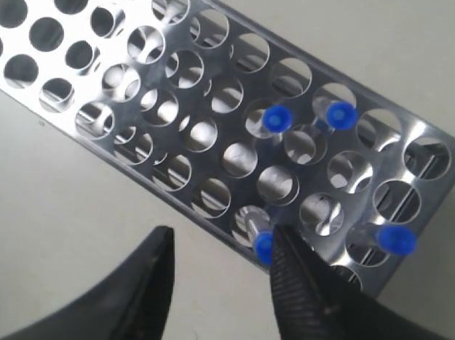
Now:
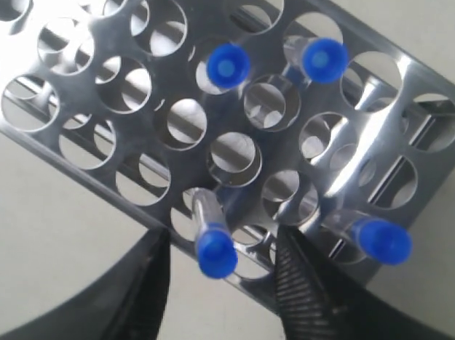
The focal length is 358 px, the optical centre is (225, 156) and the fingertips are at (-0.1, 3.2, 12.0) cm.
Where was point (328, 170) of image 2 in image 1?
[351, 194]
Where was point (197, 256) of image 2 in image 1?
[256, 258]
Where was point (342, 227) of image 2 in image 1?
[368, 238]
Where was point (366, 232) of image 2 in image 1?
[383, 235]
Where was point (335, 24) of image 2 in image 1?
[350, 91]
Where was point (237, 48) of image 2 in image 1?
[281, 107]
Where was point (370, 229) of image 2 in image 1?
[386, 232]
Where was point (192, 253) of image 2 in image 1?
[249, 256]
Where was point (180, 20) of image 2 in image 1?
[235, 88]
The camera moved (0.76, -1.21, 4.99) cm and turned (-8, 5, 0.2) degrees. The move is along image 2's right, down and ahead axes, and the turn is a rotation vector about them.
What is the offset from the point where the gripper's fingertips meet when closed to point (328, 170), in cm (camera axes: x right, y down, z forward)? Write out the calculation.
Same point in image 1: (351, 194)
Lens distortion: small
With the camera's turn undone = (351, 194) rotated by (8, -5, -0.2) degrees = (316, 143)
Shift in y = 143 - 170 = -27 px
Pixels from centre = 143 - 156 = -13 px
Depth = (focal length * move down - pixels from centre * move ahead) / shift = (358 * (-1.21) - (-13) * 4.99) / (-27) = (-433.18 - (-64.87)) / (-27) = -368.31 / (-27) = 13.6 cm
Right of the camera = (x - centre x) * depth / focal length = (328 - 225) * 13.6 / 358 = 3.9 cm
Down from the camera = (y - centre y) * depth / focal length = (170 - 156) * 13.6 / 358 = 0.5 cm
From the fingertips = (right, down, depth) - fingertips = (3.9, 0.5, 13.6) - (-0.1, 3.2, 12.0) = (4.0, -2.7, 1.6) cm
If I closed now, would that point be between the fingertips? no
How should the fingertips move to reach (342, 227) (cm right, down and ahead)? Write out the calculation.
Same point in image 1: (368, 238)
Lens distortion: small
With the camera's turn undone = (368, 238) rotated by (8, -5, -0.2) degrees = (330, 185)
Shift in y = 185 - 227 = -42 px
Pixels from centre = 185 - 156 = 29 px
Depth = (focal length * move down - pixels from centre * move ahead) / shift = (358 * (-1.21) - 29 * 4.99) / (-42) = (-433.18 - 144.71) / (-42) = -577.89 / (-42) = 13.8 cm
Right of the camera = (x - centre x) * depth / focal length = (342 - 225) * 13.8 / 358 = 4.5 cm
Down from the camera = (y - centre y) * depth / focal length = (227 - 156) * 13.8 / 358 = 2.7 cm
From the fingertips = (right, down, depth) - fingertips = (4.5, 2.7, 13.8) - (-0.1, 3.2, 12.0) = (4.6, -0.5, 1.8) cm
If I closed now, would that point be between the fingertips? no
